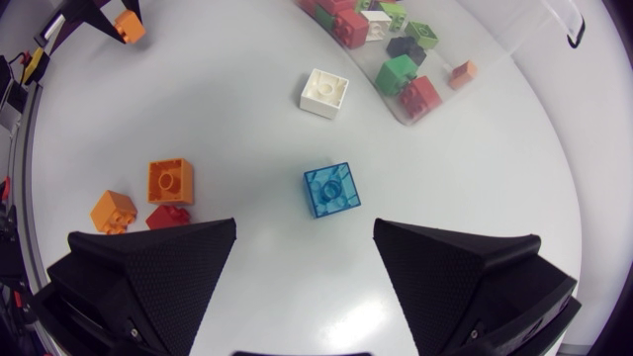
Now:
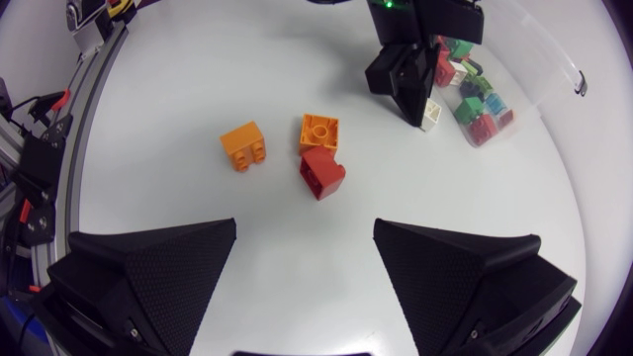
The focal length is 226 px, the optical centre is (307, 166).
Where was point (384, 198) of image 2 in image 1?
[263, 237]
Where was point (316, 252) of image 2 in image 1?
hidden
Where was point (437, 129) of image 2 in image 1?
[347, 111]
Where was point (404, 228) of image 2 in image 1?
on the gripper
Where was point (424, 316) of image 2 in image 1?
on the gripper
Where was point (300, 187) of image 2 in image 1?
hidden
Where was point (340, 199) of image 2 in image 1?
hidden
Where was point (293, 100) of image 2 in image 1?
[156, 133]
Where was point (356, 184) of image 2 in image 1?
hidden
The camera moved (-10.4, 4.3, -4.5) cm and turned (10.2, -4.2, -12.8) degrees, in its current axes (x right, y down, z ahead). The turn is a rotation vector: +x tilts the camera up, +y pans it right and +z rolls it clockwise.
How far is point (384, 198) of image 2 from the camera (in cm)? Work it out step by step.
Same point in image 1: (263, 237)
Lens distortion: small
With the camera's turn undone = (263, 237) rotated by (-10.2, 4.2, 12.8) degrees = (257, 272)
Parallax in x = 257 - 384 = -127 px
Pixels from centre = 257 - 307 = -50 px
Depth = (focal length · move right - pixels from centre · move ahead) / parallax = (226 · (-10.4) - (-50) · (-4.5)) / (-127) = (-2350.4 - 225) / (-127) = -2575.4 / (-127) = 20.3 cm
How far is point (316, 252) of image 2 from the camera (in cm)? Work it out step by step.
Same point in image 1: hidden, so can't triangulate
Estimated depth ≈ 16.8 cm
